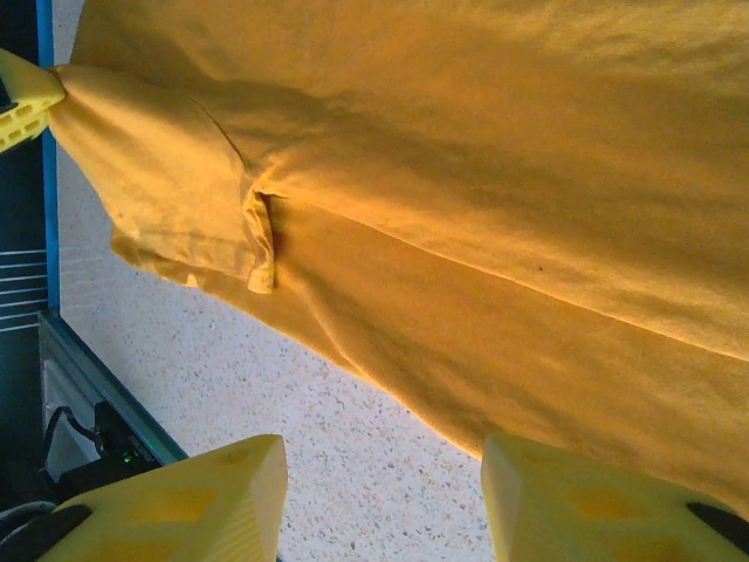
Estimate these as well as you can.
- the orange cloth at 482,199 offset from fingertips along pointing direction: 0.121 m.
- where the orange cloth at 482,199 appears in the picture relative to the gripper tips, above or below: Above.
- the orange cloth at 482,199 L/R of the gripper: Right.
